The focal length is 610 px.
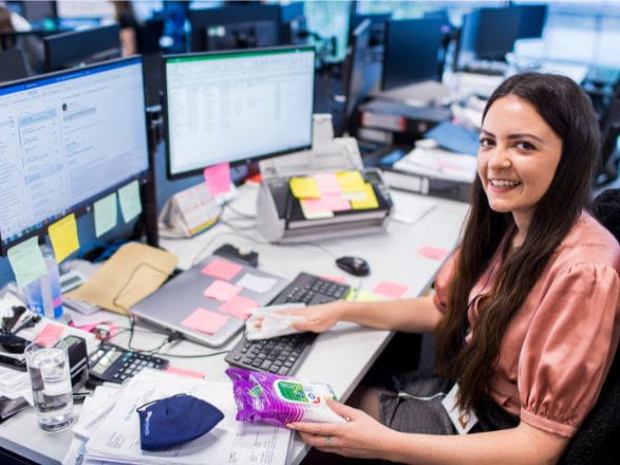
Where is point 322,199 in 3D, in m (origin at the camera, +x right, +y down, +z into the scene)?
(0.04, -0.10, 1.84)

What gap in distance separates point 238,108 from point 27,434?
101cm

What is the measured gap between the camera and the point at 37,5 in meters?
4.80

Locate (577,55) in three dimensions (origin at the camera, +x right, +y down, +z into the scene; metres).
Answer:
(2.80, -1.85, 6.30)

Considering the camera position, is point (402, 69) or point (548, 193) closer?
point (548, 193)

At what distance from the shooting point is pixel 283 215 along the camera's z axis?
1753 mm

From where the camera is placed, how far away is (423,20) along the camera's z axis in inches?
115

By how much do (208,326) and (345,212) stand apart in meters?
0.63

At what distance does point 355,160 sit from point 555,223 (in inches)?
39.5

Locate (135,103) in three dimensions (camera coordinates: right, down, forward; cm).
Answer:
(-42, -31, 148)

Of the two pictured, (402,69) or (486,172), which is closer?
(486,172)

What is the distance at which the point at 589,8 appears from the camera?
6.07 m

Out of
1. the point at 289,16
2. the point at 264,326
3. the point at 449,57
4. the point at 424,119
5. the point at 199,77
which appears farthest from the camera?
the point at 449,57

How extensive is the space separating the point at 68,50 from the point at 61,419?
4.77 ft

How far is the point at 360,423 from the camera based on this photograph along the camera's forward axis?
3.54ft

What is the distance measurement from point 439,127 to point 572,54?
450cm

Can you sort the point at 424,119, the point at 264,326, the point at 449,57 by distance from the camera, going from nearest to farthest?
the point at 264,326
the point at 424,119
the point at 449,57

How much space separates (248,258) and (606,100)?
11.6ft

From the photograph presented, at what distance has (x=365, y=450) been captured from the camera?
1073mm

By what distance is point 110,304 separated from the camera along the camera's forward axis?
1.43 meters

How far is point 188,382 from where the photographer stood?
3.77 feet

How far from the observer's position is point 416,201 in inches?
85.7

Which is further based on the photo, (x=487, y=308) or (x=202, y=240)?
(x=202, y=240)
